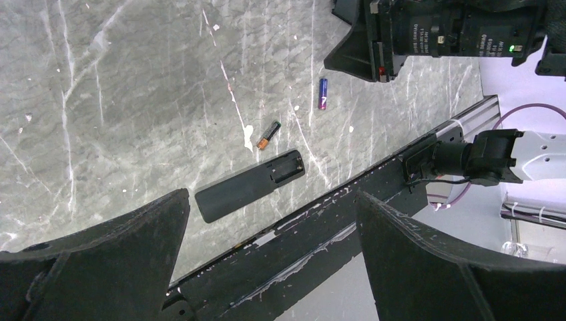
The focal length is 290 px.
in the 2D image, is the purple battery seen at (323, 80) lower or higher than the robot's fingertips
higher
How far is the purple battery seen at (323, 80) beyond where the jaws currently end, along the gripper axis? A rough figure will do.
11 in
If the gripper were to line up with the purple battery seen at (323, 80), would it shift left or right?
right
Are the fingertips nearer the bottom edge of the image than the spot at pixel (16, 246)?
no
